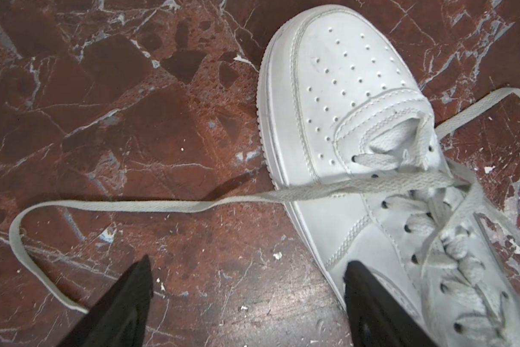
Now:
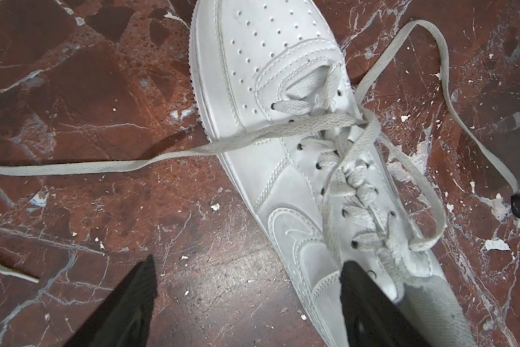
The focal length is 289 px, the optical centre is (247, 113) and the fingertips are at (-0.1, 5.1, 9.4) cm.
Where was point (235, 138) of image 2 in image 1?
[308, 188]
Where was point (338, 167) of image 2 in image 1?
[437, 235]
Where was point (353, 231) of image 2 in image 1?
[456, 312]
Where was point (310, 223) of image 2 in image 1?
[397, 293]
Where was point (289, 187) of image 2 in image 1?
[371, 248]
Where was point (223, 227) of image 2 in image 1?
[285, 278]
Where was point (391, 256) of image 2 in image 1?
out of view
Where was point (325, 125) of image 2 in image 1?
[416, 184]
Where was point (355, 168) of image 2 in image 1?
[456, 236]
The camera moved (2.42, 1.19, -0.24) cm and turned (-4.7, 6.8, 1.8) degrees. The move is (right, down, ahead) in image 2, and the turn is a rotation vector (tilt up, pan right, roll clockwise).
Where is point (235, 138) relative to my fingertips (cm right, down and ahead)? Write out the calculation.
Same point in image 1: (308, 188)
Lens distortion: small
Corrected for the turn = (308, 188) rotated by (4.7, -6.8, -1.8) degrees = (274, 161)
Shift in x = 274 - 235 = 39 px
Pixels from centre = 274 - 247 = 27 px
Depth = (focal length · move right - pixels from centre · move ahead) / shift = (289 · 2.42 - 27 · (-0.24)) / 39 = (699.38 - (-6.48)) / 39 = 705.86 / 39 = 18.1 cm
Right of the camera ≈ -0.7 cm
Down from the camera ≈ 1.4 cm
Offset = (right, down, depth) - fingertips = (-0.7, 1.4, 18.1) - (-0.1, 5.1, 9.4) = (-0.6, -3.7, 8.7) cm
Between the fingers? no
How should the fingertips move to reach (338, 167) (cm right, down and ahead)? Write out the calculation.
Same point in image 1: (437, 235)
Lens distortion: small
Corrected for the turn = (437, 235) rotated by (4.7, -6.8, -1.8) degrees = (390, 196)
Shift in x = 390 - 338 = 52 px
Pixels from centre = 390 - 247 = 143 px
Depth = (focal length · move right - pixels from centre · move ahead) / shift = (289 · 2.42 - 143 · (-0.24)) / 52 = (699.38 - (-34.32)) / 52 = 733.7 / 52 = 14.1 cm
Right of the camera = (x - centre x) · depth / focal length = (338 - 247) · 14.1 / 289 = 4.4 cm
Down from the camera = (y - centre y) · depth / focal length = (167 - 113) · 14.1 / 289 = 2.6 cm
Offset = (right, down, depth) - fingertips = (4.4, 2.6, 14.1) - (-0.1, 5.1, 9.4) = (4.5, -2.5, 4.7) cm
Between the fingers? no
